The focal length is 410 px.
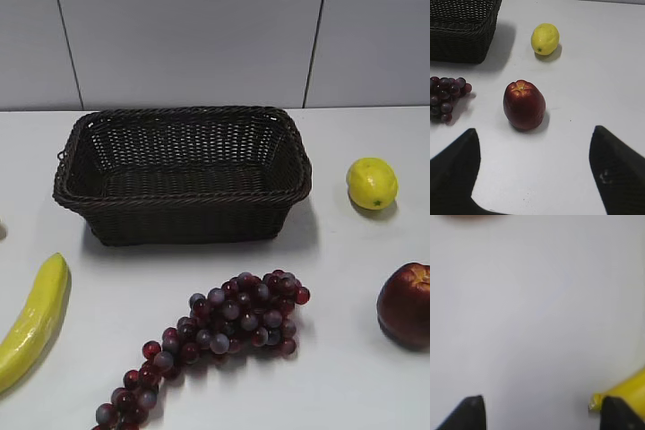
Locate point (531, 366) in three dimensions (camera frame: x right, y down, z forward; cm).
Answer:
(-0.4, 3.2, 29.8)

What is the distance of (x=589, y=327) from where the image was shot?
307 mm

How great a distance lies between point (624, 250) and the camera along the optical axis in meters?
0.32

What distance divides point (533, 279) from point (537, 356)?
0.06 meters

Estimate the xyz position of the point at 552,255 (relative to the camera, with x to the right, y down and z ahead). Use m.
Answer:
(0.011, -0.050, 0.310)

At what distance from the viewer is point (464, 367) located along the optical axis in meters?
0.29

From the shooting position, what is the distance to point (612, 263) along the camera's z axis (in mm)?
316

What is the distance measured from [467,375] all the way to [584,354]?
0.09 meters

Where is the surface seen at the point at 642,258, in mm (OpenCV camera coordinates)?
(81, -49, 320)

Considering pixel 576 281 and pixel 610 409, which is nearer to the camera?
pixel 610 409

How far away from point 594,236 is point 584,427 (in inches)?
5.62

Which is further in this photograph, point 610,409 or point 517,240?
point 517,240

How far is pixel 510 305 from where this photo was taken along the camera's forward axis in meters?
0.30

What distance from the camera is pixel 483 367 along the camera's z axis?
293mm

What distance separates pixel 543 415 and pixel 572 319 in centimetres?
7.3

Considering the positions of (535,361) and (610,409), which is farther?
(535,361)

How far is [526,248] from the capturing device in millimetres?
308

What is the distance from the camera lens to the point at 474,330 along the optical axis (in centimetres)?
29.6

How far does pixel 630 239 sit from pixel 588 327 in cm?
7.7

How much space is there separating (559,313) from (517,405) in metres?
0.07

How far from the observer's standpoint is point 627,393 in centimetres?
28.2
